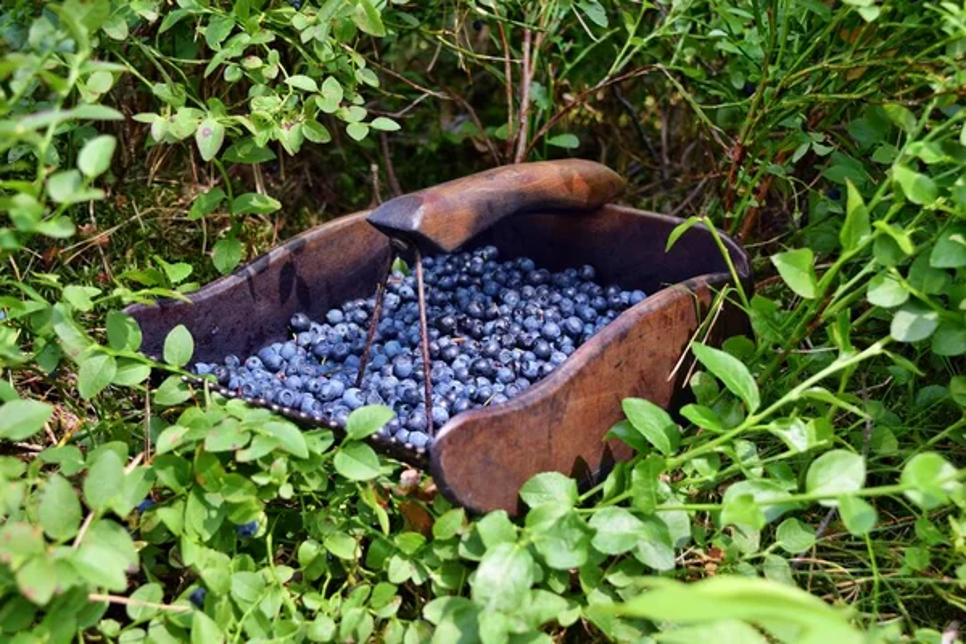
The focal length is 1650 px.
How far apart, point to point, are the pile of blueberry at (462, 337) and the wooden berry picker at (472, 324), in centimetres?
0.7 cm
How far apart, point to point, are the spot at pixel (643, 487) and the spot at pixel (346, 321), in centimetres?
17.2 cm
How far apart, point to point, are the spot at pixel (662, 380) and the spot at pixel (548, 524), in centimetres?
9.9 cm
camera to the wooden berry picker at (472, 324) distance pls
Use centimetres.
67.7 cm
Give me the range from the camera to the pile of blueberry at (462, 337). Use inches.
26.7 in
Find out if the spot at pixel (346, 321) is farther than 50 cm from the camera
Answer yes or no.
yes
